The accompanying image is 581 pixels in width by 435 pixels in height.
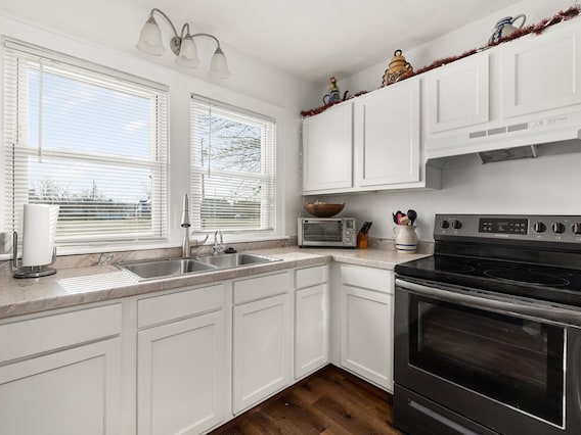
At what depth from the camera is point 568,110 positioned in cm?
149

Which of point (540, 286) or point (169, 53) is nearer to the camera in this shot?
point (540, 286)

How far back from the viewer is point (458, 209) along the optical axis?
216 cm

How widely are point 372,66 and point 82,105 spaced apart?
92.5 inches

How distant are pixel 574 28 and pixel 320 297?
2.06 meters

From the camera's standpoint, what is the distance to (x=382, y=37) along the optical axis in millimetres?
2275

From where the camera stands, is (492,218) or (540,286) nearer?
(540,286)

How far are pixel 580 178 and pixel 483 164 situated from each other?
0.50 m

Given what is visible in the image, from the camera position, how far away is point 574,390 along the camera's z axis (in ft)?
3.77

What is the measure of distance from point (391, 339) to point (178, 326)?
129cm

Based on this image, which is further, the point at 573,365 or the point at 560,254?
the point at 560,254

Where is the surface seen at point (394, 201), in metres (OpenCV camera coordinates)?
(0.90, -0.14, 2.55)

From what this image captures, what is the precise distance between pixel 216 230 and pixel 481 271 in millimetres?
1788

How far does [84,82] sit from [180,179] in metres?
0.77

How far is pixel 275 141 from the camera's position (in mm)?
2705

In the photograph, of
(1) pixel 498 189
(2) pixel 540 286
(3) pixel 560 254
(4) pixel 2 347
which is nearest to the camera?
(4) pixel 2 347

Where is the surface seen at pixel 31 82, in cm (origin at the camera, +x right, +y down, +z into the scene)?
(-139, -72, 153)

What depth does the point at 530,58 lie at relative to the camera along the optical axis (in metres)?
1.60

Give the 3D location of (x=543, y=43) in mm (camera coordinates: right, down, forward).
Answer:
(1335, -920, 1563)

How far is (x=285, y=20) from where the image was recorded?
207 centimetres

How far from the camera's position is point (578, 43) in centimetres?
146

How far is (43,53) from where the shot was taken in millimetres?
1544

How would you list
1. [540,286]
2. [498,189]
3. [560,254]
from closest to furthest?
1. [540,286]
2. [560,254]
3. [498,189]
